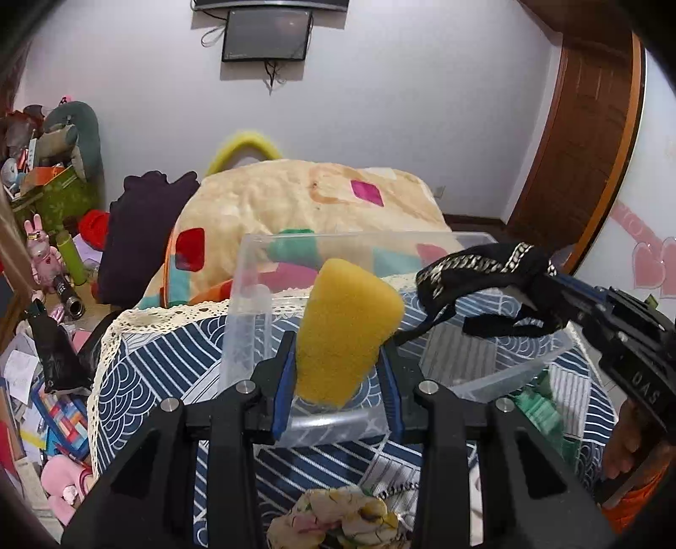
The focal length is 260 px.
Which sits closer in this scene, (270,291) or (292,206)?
(270,291)

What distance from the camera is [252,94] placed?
1004mm

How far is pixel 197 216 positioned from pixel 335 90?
1.06 meters

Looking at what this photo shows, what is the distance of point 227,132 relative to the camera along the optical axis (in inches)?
43.44

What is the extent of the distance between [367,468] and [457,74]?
1.79m

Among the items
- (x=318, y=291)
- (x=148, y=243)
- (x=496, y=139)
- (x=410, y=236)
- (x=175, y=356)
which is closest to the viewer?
(x=318, y=291)

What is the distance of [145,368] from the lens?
17.0cm

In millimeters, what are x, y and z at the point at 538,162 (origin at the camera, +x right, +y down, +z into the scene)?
(1639, -911, 1521)

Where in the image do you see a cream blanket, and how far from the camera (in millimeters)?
(295, 199), 552 millimeters

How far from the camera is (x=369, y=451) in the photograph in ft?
0.49

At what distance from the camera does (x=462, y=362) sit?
0.687 feet

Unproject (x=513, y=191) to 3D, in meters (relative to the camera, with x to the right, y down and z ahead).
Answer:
(1.555, -0.721, 1.844)

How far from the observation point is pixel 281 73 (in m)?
0.96

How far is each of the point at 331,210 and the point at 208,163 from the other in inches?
40.44

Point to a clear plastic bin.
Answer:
[253, 270]

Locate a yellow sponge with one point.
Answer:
[344, 334]

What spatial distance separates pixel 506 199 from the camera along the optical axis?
1.91 metres

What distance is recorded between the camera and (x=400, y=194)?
2.298 ft

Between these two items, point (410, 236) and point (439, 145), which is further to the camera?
point (439, 145)

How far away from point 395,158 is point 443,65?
70.1 cm

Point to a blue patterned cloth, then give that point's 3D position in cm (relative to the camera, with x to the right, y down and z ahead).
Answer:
[177, 338], at (-14.6, 5.9, 19.8)
